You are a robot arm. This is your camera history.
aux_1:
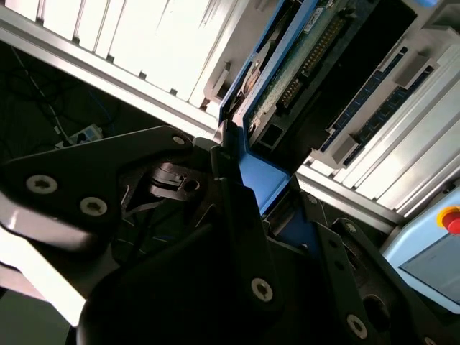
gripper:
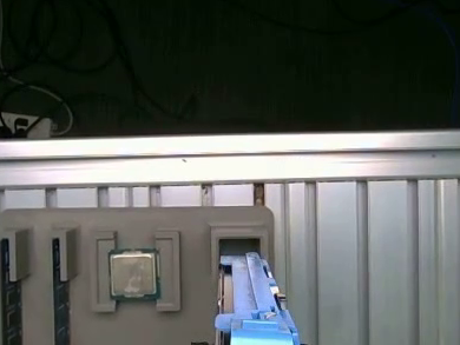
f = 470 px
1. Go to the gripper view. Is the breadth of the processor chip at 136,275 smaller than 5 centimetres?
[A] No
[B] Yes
B
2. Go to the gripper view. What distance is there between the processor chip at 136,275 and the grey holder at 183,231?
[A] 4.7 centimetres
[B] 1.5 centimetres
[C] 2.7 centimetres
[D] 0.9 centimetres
A
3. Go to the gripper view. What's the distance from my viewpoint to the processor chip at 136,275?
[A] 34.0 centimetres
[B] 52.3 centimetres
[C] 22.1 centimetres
A
